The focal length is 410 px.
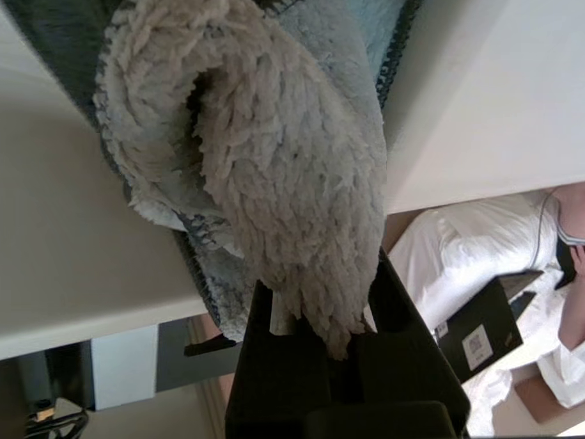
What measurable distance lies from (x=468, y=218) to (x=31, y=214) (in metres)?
1.241

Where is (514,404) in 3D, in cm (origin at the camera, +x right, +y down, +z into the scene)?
(114.6, 95.4, 210.7)

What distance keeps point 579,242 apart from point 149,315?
1285mm

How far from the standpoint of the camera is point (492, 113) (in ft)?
0.704

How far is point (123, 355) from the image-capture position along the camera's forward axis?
0.352 metres

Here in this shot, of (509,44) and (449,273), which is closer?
(509,44)

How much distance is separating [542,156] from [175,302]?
0.249m

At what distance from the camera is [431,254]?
130.4 cm

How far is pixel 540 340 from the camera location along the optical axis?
55.00 inches

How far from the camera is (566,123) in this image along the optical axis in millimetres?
250

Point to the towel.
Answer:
(284, 182)

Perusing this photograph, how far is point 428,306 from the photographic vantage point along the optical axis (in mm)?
1287

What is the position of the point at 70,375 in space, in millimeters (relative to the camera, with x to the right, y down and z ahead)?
(-201, 140, 359)

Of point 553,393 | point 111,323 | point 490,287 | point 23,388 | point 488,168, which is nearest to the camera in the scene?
point 111,323

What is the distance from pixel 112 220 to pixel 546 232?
1271mm

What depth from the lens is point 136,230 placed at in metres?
0.179

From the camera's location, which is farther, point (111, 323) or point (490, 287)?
point (490, 287)

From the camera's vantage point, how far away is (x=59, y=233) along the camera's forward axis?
6.45 inches
